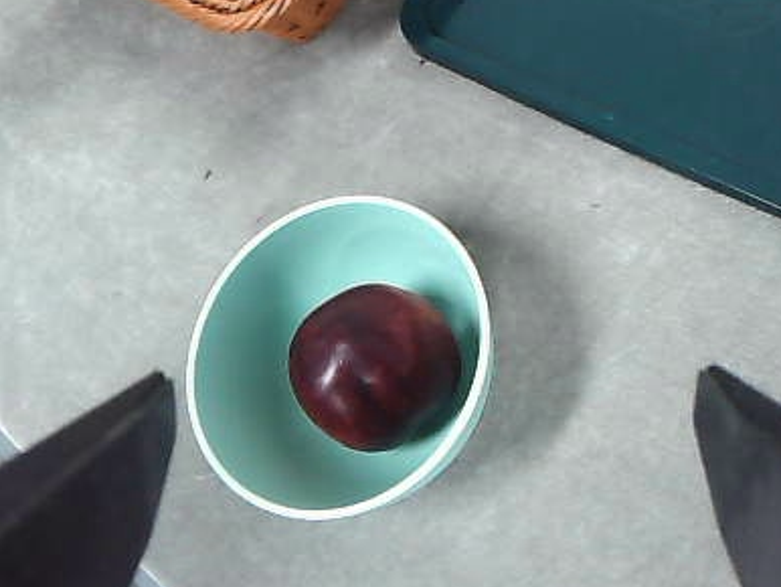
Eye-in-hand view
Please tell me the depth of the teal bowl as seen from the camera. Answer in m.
about 0.35 meters

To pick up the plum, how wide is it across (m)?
about 0.06 meters

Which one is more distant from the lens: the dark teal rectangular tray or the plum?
the dark teal rectangular tray

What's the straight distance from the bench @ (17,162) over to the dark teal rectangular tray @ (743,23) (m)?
about 0.38 meters

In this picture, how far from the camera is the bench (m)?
about 0.51 meters

